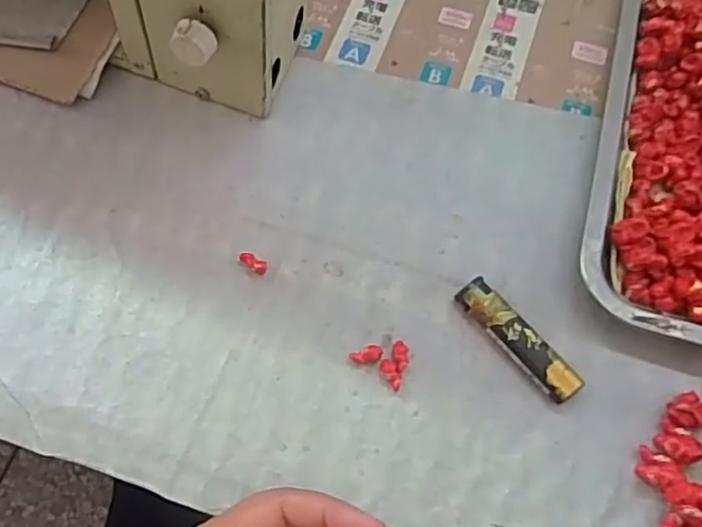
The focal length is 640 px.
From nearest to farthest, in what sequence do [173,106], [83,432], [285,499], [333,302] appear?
[285,499]
[83,432]
[333,302]
[173,106]

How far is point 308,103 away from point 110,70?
141 millimetres

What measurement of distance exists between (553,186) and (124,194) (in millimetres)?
274

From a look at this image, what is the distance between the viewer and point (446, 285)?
390 millimetres

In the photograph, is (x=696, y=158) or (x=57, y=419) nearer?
(x=57, y=419)

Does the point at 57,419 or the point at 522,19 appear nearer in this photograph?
the point at 57,419

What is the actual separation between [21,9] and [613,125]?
407 millimetres

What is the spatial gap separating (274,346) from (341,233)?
84 millimetres

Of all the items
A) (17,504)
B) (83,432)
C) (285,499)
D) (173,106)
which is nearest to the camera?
(285,499)

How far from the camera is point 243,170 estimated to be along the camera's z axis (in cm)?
41.4

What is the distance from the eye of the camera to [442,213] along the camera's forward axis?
16.24 inches

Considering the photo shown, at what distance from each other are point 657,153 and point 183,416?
0.332 m

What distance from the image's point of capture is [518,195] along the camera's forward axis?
42.3cm

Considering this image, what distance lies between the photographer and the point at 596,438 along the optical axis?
36.6 cm

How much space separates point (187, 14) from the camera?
36.4cm

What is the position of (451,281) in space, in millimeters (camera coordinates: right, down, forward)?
(57, 10, 392)

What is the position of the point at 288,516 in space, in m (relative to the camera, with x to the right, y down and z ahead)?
(-0.029, 0.110, 0.275)

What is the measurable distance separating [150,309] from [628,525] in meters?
0.279

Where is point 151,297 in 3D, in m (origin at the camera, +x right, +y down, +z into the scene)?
(-0.121, 0.020, 0.368)

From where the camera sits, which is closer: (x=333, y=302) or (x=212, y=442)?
(x=212, y=442)

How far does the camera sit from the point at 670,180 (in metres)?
0.425

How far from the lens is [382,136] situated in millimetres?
435

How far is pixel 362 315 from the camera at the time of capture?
0.379 m
